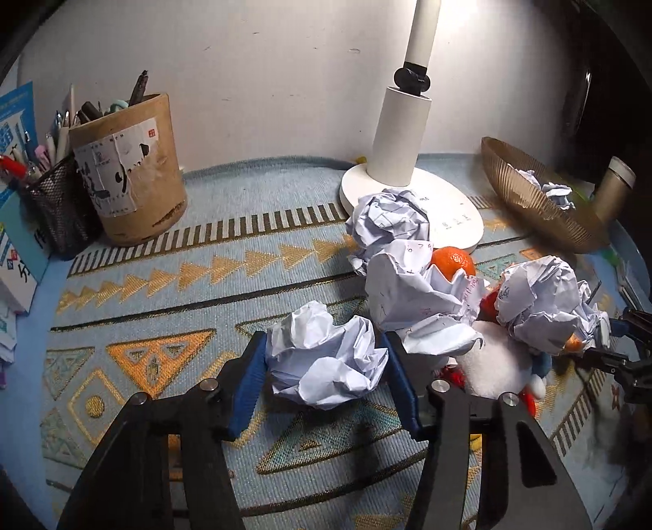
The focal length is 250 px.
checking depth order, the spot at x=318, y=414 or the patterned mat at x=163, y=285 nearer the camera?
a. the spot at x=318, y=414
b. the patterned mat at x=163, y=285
a
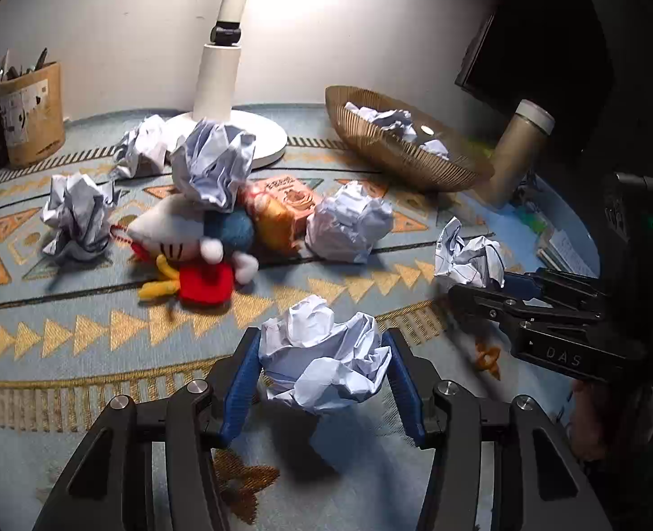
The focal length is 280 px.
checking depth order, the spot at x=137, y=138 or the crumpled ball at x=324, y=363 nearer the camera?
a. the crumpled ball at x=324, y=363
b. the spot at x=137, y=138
a
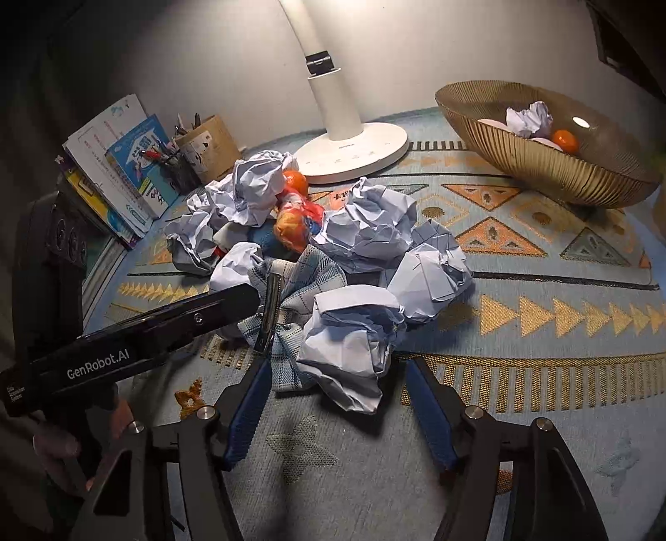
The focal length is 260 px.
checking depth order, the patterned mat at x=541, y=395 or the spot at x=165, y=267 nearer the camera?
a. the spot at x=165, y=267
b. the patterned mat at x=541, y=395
b
